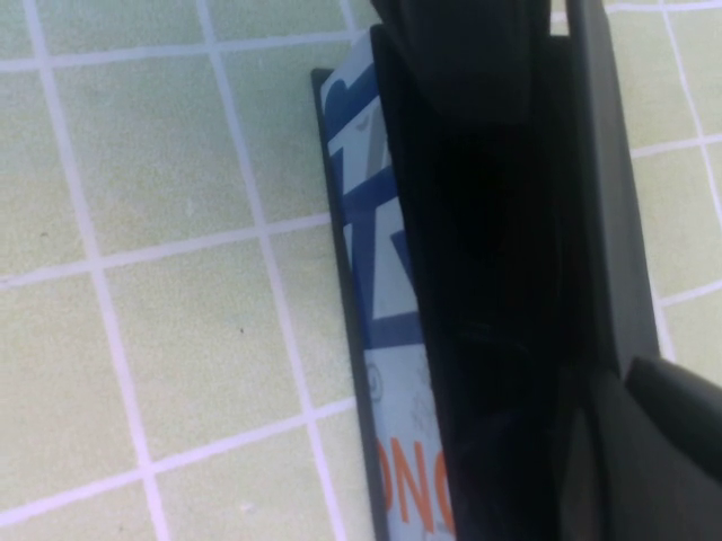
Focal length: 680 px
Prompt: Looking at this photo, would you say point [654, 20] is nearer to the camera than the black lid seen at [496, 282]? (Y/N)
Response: N

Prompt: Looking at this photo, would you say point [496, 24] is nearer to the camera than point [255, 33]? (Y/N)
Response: Y

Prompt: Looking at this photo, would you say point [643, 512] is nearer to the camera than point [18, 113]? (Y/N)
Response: Y

